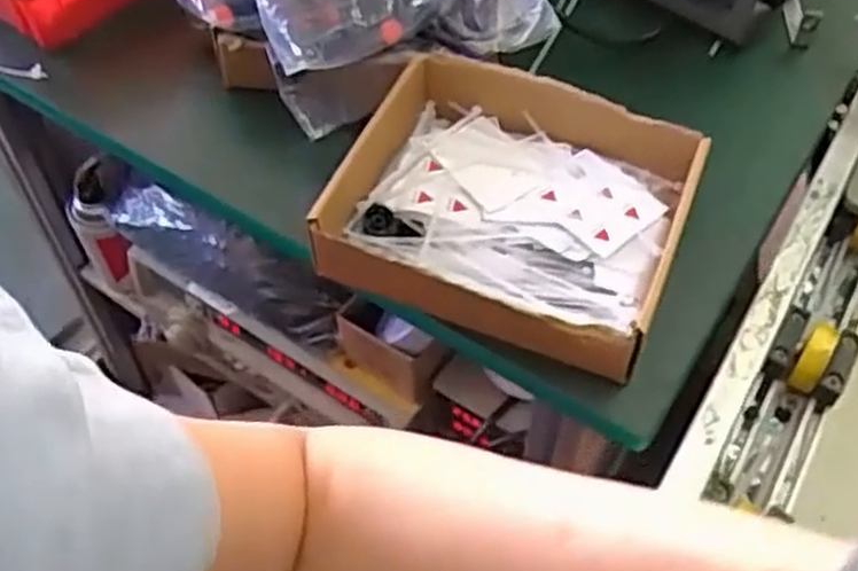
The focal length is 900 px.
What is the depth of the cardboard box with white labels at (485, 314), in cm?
59.0
